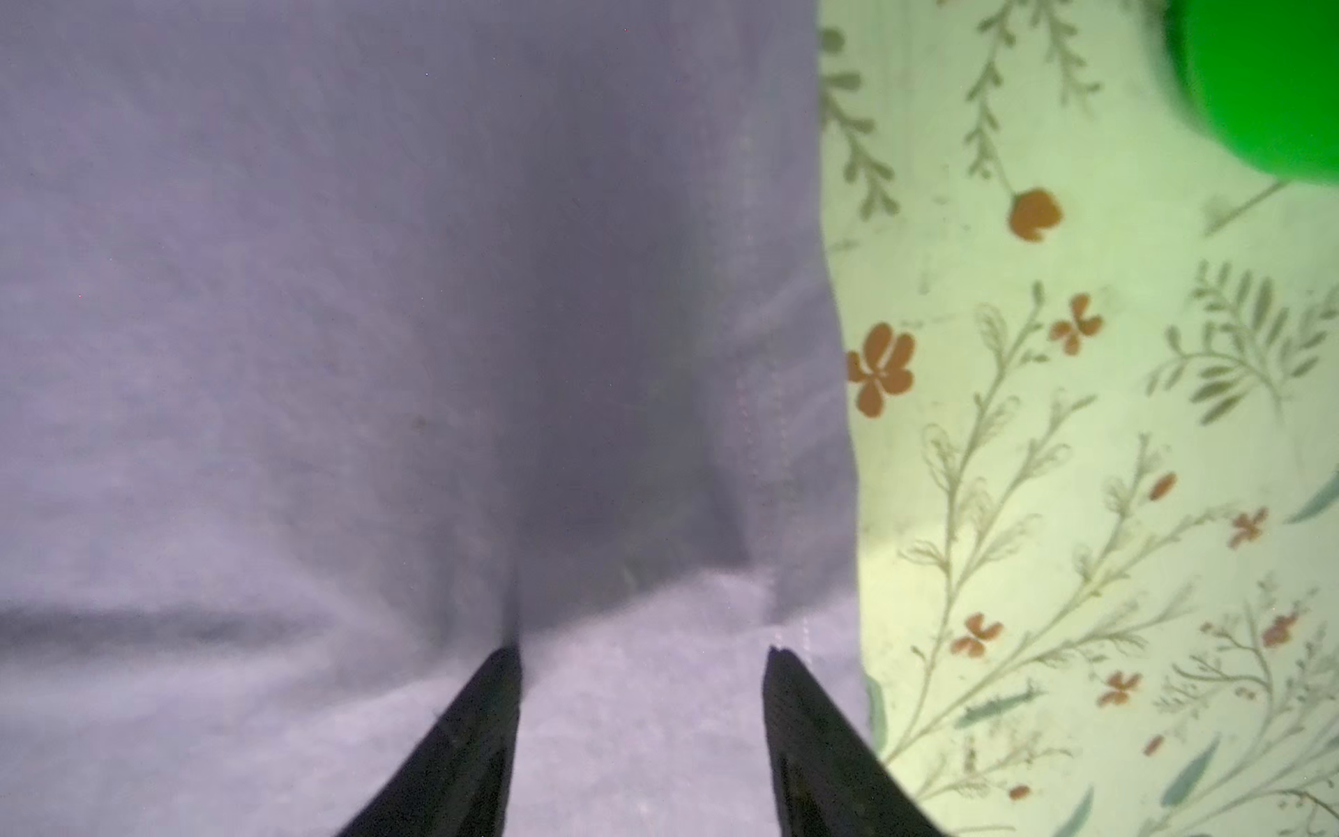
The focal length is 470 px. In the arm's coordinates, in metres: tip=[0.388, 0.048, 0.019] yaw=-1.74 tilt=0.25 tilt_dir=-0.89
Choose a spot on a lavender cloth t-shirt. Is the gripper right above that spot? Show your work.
Lavender cloth t-shirt: pixel (425, 390)
Where the gripper would land: (634, 645)
Error right in the picture ≈ -0.035 m
Error up in the picture ≈ 0.055 m
Picture right, in the arm's axes = (cos(yaw), sin(yaw)) = (cos(-1.74), sin(-1.74)) = (-0.168, -0.986)
Picture up, in the arm's axes = (-sin(yaw), cos(yaw)) = (0.986, -0.168)
Move = error right × picture right + error up × picture up = -0.035 × (-0.168, -0.986) + 0.055 × (0.986, -0.168) = (0.060, 0.025) m
Goal = tip + move = (0.388, 0.048) + (0.060, 0.025) = (0.448, 0.073) m
Length of the move = √(0.060² + 0.025²) = 0.065 m
Lined up (within 0.02 m)? 0.065 ≥ 0.02, so no
